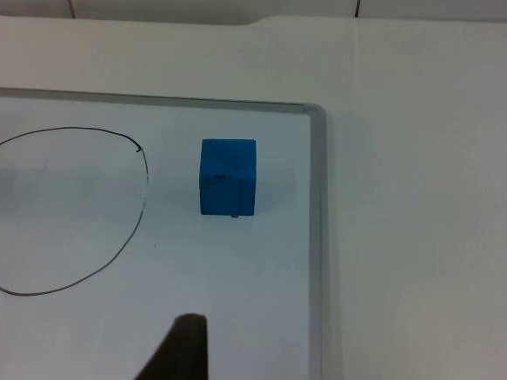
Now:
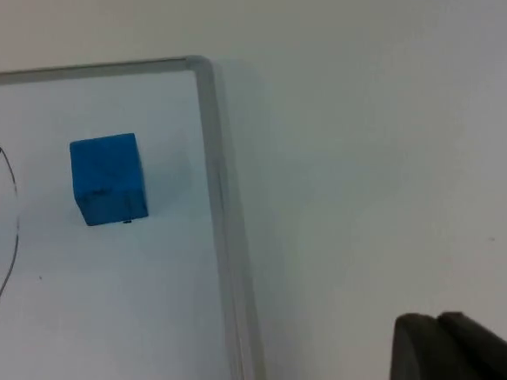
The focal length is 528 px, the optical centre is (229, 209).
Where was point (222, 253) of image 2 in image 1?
[314, 255]
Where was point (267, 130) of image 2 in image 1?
[369, 168]
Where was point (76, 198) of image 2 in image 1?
[200, 180]
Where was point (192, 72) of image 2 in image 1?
[308, 116]
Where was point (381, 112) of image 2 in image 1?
[478, 170]
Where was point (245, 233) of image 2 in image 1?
[338, 243]
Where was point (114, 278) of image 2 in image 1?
[216, 257]
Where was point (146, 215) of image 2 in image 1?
[252, 214]
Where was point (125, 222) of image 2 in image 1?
[233, 216]
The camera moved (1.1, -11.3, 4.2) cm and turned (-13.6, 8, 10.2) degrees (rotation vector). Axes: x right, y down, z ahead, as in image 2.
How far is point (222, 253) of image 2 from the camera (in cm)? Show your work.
In image 1: (314, 255)
Lens distortion: small
Corrected for the turn = (314, 255) rotated by (13.6, -8, -10.2) degrees = (236, 120)
Disparity in y = 120 - 253 = -133 px
Pixels from centre = 120 - 209 = -89 px
Depth = (focal length · move down - pixels from centre · move ahead) / disparity = (528 · (-11.3) - (-89) · 4.2) / (-133) = (-5966.4 - (-373.8)) / (-133) = -5592.6 / (-133) = 42.0 cm
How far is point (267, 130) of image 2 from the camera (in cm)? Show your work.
In image 1: (369, 168)
Lens distortion: small
Corrected for the turn = (369, 168) rotated by (13.6, -8, -10.2) degrees = (277, 22)
Disparity in y = 22 - 130 = -108 px
Pixels from centre = 22 - 209 = -187 px
Depth = (focal length · move down - pixels from centre · move ahead) / disparity = (528 · (-11.3) - (-187) · 4.2) / (-108) = (-5966.4 - (-785.4)) / (-108) = -5181 / (-108) = 48.0 cm
